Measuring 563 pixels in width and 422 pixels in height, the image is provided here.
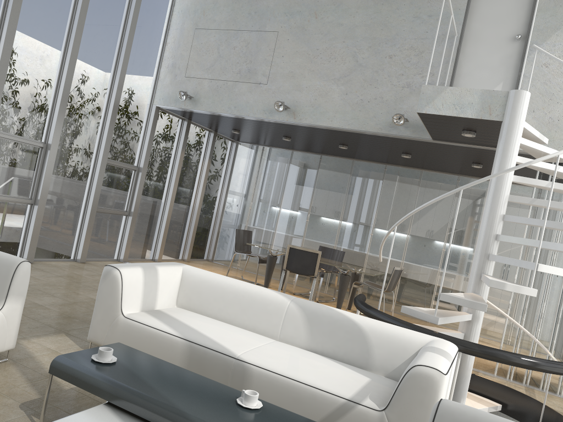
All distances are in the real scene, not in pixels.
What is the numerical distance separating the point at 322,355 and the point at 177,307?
4.52ft

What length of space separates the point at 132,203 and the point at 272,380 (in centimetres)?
578

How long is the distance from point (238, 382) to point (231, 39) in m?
5.91

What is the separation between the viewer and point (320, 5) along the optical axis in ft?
23.3

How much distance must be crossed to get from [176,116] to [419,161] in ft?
14.3

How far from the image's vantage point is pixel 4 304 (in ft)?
10.3

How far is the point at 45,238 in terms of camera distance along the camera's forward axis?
22.5 feet

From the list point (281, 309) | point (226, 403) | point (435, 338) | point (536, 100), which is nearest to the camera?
point (226, 403)

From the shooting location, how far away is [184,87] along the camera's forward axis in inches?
314

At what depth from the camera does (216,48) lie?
778cm

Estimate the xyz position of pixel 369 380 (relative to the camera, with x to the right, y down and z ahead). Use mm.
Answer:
(594, 1142, 3282)

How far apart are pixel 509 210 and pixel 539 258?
2252 millimetres

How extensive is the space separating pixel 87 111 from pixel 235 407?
231 inches

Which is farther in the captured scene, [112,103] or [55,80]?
[112,103]

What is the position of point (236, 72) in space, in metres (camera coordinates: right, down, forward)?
(-0.70, -2.15, 7.58)

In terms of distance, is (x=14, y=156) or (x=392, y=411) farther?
(x=14, y=156)

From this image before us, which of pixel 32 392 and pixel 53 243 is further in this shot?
pixel 53 243

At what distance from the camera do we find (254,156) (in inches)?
411

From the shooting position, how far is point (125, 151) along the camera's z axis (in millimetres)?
7902

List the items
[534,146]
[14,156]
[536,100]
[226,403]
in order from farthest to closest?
[14,156], [536,100], [534,146], [226,403]

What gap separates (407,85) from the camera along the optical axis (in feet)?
21.2

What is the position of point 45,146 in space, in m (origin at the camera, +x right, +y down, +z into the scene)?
(-3.16, -0.86, 6.54)

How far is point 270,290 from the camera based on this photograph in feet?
13.4
